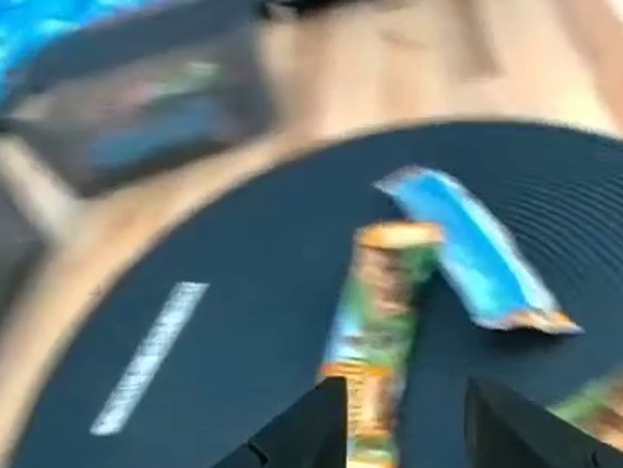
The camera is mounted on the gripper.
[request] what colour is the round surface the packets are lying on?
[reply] dark navy or black
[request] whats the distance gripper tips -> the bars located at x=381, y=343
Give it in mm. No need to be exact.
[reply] 125 mm.
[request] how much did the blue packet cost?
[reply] can't tell from the photo
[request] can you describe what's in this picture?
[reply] it's a blurry view of a few colourful snack-like wrappers and a pale strip on a dark round surface, with dark gripper fingers at the bottom and a light wood-coloured surface behind.
